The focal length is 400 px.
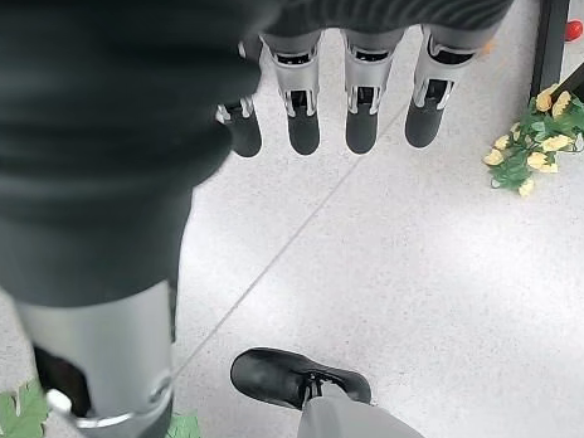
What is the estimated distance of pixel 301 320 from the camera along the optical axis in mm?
602

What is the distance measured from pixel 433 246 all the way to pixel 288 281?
9.40 inches

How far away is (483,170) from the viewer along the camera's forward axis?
0.656 m

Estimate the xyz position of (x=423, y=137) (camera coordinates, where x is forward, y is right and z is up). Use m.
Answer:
(0.182, 0.060, 0.037)

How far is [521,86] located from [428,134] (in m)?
0.647

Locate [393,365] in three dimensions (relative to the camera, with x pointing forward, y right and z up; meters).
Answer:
(0.579, 0.153, -0.221)

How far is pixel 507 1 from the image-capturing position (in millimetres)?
88

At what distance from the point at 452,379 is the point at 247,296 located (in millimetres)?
334

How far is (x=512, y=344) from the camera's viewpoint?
1.902 feet

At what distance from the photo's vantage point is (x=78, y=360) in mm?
68

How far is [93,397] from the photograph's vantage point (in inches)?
2.82

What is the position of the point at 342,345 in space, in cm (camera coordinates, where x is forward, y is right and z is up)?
(59.0, 7.8, -19.3)

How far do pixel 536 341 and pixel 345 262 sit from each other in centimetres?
31.3

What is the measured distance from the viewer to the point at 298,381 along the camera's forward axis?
0.524 metres

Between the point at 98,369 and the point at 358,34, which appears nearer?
the point at 98,369

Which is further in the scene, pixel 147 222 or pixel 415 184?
pixel 415 184

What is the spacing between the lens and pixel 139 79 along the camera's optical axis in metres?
0.051

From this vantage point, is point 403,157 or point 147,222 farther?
point 403,157

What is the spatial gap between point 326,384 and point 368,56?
0.461 meters

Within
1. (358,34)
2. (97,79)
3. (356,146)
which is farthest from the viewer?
(356,146)

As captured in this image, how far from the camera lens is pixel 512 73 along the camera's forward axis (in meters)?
0.700

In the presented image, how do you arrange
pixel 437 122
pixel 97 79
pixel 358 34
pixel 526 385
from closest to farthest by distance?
pixel 97 79, pixel 358 34, pixel 437 122, pixel 526 385

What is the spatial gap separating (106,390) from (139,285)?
0.023m
